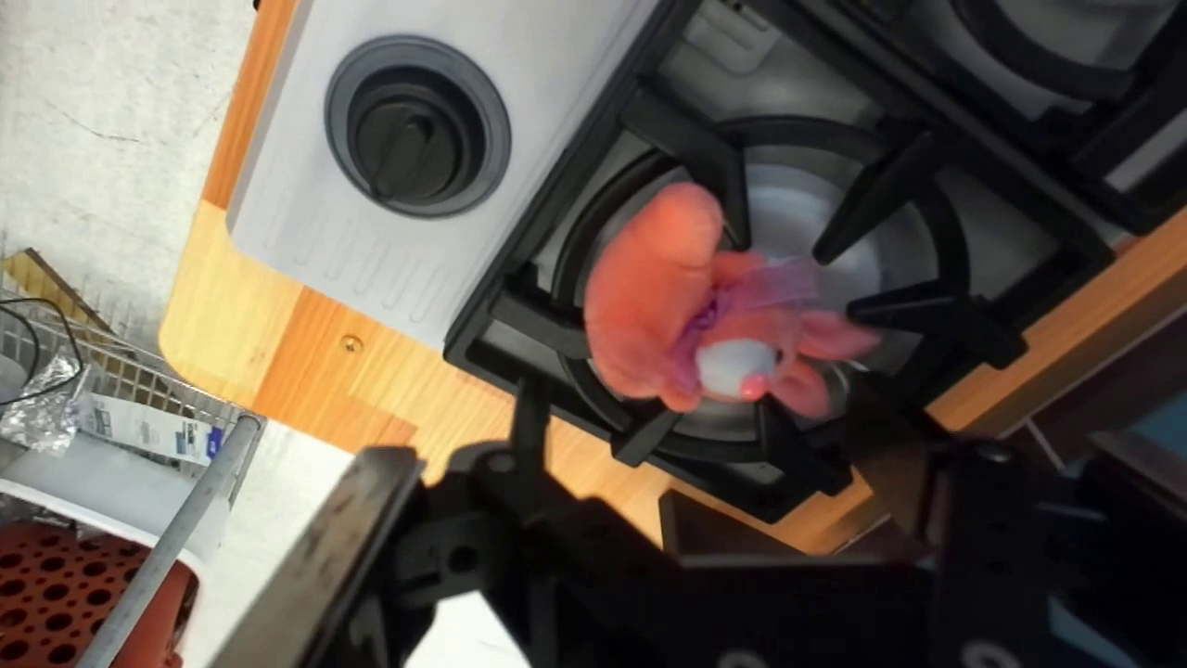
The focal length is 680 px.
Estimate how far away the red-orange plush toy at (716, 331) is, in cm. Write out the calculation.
Actual size ≈ 4.4 cm
Opposite edges: (667, 405), (766, 258)
Apparent size = √((766 - 667)² + (405 - 258)²) = 177 px
Depth = focal length × actual size / apparent size = 680 × 4.4 / 177 = 16.9 cm
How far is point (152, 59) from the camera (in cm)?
73.5
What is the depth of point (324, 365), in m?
0.241
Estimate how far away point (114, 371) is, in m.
0.845
